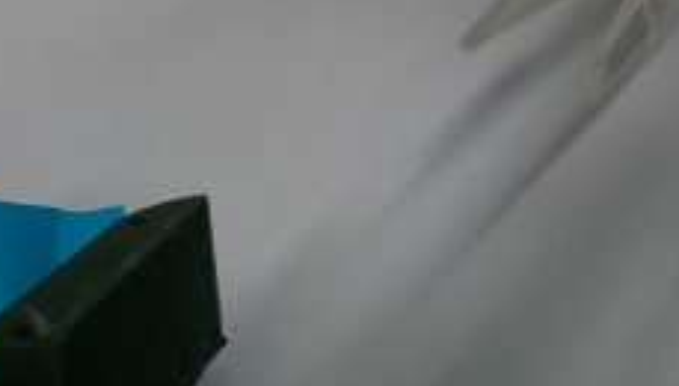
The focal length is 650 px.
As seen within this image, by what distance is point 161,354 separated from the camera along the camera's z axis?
3.29 inches

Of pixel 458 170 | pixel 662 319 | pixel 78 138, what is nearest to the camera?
pixel 662 319

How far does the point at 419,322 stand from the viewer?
5.39 inches

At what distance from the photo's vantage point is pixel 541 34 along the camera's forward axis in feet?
0.56

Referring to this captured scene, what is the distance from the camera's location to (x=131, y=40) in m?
0.20

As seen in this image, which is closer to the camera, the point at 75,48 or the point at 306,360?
the point at 306,360

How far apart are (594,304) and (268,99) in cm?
10.1

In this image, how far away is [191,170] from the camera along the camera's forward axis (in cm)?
17.2

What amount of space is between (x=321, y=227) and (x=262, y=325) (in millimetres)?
26

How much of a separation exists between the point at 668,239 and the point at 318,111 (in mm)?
93

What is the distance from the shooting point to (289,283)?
0.489 feet

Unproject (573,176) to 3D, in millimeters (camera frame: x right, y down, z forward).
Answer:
(55, -4, 145)

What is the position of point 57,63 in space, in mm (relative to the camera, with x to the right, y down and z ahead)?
(-82, -38, 205)

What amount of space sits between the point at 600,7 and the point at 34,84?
164 millimetres

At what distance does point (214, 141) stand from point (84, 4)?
0.256 feet

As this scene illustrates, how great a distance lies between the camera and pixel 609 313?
12.8cm

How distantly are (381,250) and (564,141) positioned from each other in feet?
0.17

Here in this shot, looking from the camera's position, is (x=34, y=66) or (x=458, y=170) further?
(x=34, y=66)

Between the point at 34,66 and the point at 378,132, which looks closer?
the point at 378,132

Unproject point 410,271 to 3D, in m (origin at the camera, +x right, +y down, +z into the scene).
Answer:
(0.016, 0.017, 0.143)

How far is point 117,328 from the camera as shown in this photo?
7.5 centimetres

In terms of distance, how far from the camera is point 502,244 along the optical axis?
0.463 ft

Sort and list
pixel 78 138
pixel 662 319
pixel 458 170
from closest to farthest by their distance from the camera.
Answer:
1. pixel 662 319
2. pixel 458 170
3. pixel 78 138
